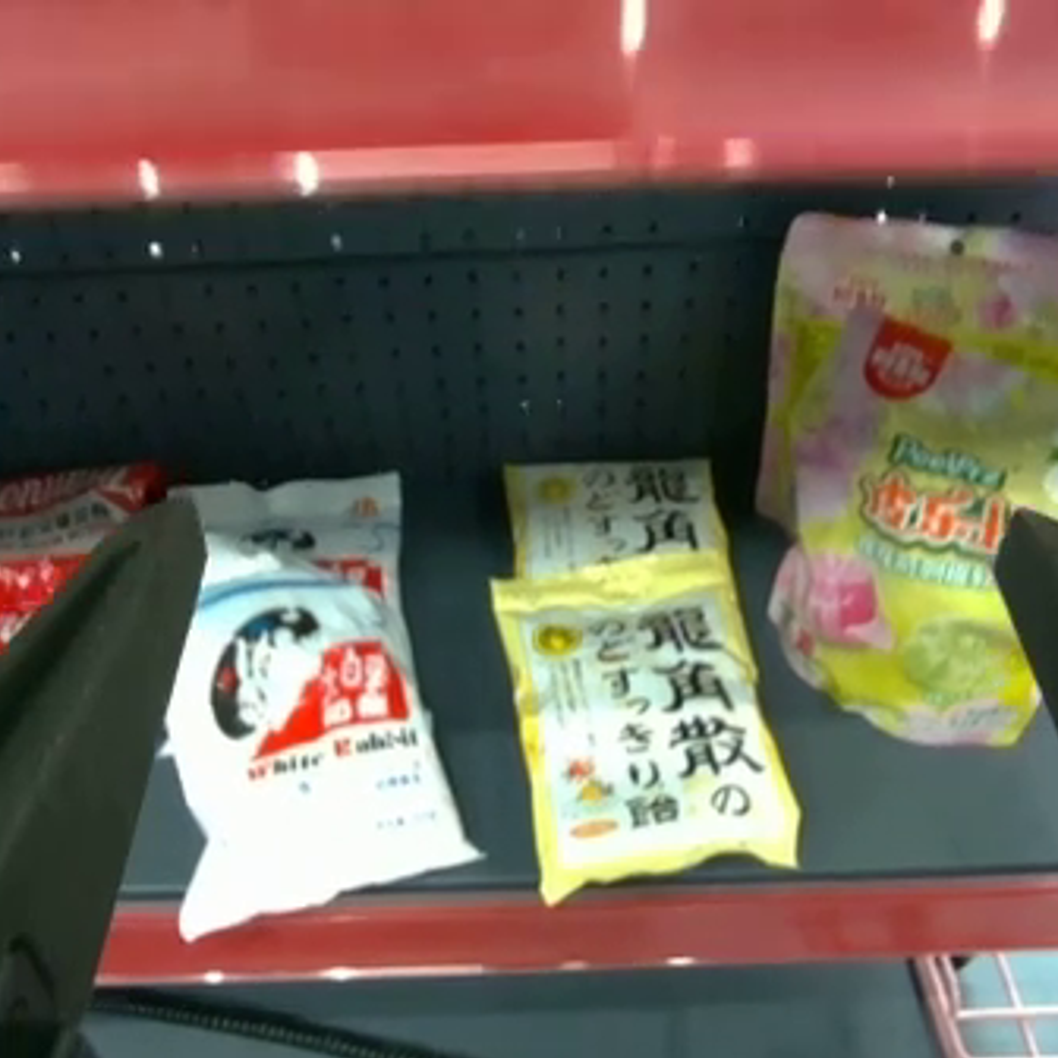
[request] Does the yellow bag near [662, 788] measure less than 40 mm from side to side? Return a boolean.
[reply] False
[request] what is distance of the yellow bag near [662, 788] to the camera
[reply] Roughly 434 mm.
